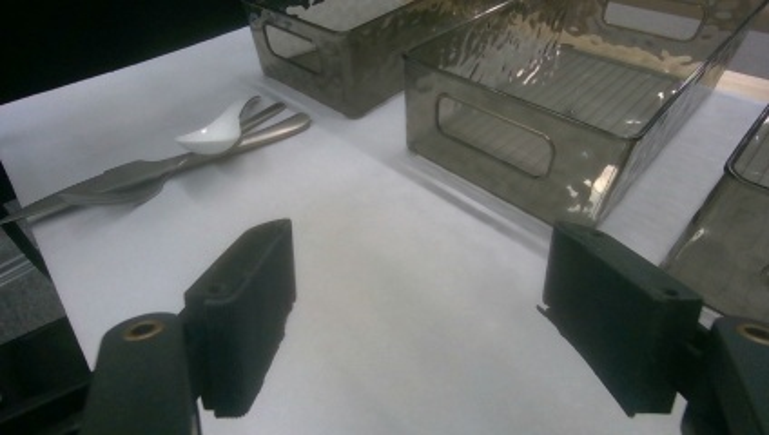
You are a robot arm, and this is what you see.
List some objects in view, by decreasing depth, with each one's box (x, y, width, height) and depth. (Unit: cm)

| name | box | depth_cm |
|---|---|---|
| clear plastic bin | [406, 0, 361, 225] | 34.1 |
| clear plastic bin | [243, 0, 261, 118] | 31.0 |
| white plastic spoon | [176, 98, 78, 56] | 30.5 |
| silver knife | [0, 103, 310, 122] | 29.2 |
| clear plastic bin | [662, 107, 107, 214] | 18.4 |

